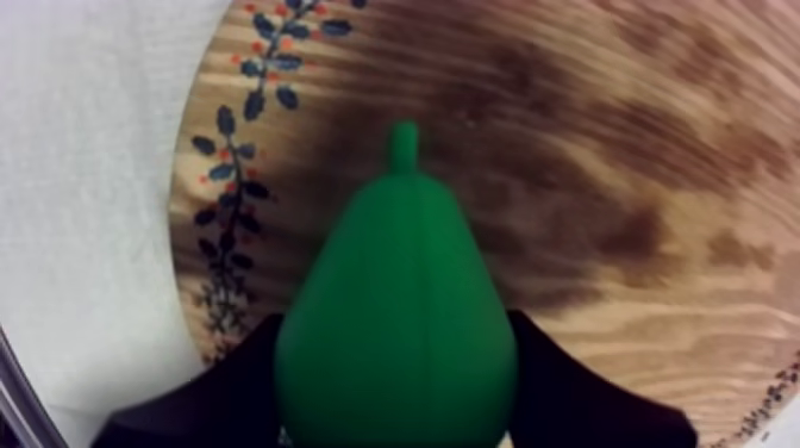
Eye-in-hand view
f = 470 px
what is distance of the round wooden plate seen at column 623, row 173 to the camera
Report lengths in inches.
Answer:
5.3 inches
